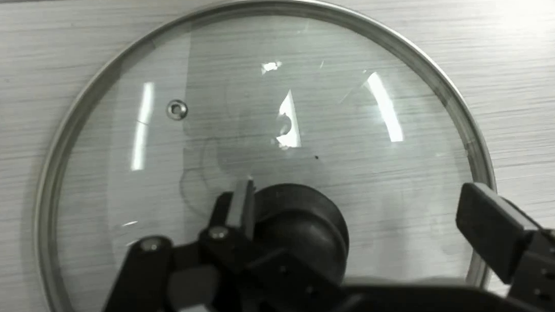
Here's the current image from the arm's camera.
- Depth reading at the spot at (171, 176), in inches? Tell me briefly.
- Around 8.4 inches.
- Which lies at the greater depth: the spot at (149, 124) or the spot at (228, 247)? Tell me briefly.
- It's the spot at (149, 124).
- how far is it the spot at (228, 247) to the spot at (74, 224)
(in inches) Tell me briefly.
- ~5.5 inches
- Is the spot at (402, 186) at less than 20 inches from the camera?
- Yep
